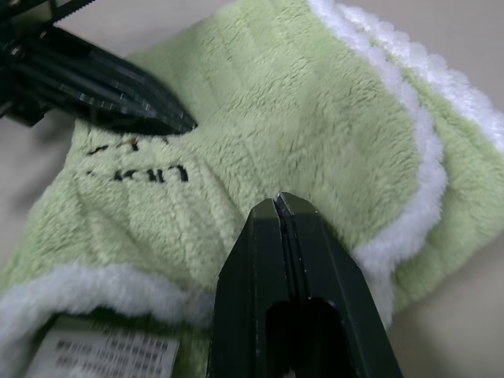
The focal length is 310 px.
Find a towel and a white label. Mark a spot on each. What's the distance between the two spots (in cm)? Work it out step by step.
Towel: pixel (316, 101), depth ≈ 10.6 cm
White label: pixel (77, 348), depth ≈ 6.3 cm
Gap across the image ≈ 8.6 cm
Depth gap = 10.6 − 6.3 = 4.3 cm
Distance = √(gap across the image² + depth gap²) = √(8.6² + 4.3²) = 9.6 cm
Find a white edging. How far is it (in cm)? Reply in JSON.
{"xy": [468, 100], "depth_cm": 9.0}
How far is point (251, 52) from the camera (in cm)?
13.1
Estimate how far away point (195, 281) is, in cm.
7.6
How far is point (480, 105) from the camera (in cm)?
8.9
